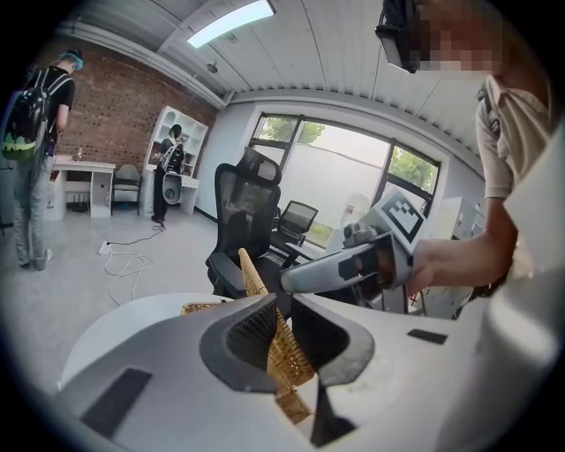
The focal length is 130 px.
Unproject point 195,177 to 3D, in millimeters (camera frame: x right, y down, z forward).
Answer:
(-2181, -1170, 2805)

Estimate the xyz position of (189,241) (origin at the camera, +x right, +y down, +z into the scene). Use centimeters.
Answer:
(-135.4, 23.2, 165.1)

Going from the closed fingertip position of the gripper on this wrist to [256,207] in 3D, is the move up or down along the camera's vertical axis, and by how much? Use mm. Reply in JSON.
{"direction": "up", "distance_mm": 170}

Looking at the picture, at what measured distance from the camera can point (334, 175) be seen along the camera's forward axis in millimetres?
2120

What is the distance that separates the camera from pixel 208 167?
2645 mm

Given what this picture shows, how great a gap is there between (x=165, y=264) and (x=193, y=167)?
91.79 inches

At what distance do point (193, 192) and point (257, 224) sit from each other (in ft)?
7.950

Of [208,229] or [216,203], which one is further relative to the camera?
[208,229]

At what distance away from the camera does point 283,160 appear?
2354 millimetres

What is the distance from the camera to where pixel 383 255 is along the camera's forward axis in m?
0.121

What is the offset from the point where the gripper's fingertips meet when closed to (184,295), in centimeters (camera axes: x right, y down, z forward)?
(-26.0, 12.5, 15.7)

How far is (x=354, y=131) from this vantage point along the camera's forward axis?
1.879 meters

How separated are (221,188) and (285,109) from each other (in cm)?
252.8

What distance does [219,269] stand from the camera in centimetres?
44.9

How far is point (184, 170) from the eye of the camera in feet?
7.780

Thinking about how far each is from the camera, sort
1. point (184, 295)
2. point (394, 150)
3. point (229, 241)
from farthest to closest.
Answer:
point (394, 150) > point (229, 241) > point (184, 295)

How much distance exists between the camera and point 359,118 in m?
1.595

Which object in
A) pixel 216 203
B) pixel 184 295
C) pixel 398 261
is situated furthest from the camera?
pixel 216 203

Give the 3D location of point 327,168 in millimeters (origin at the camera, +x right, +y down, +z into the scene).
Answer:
(763, -999, 2144)

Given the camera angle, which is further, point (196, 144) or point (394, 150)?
point (196, 144)

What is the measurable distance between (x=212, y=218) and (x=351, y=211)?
8.840 feet

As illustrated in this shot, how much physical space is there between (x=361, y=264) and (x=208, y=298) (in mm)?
361

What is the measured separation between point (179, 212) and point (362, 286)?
3293mm

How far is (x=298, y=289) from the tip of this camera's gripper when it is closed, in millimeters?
32

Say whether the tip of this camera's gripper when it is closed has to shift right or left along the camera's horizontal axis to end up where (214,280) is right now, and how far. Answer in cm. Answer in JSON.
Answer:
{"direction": "left", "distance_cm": 37.9}

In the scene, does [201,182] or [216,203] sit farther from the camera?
[201,182]

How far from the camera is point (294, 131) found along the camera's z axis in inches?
87.75
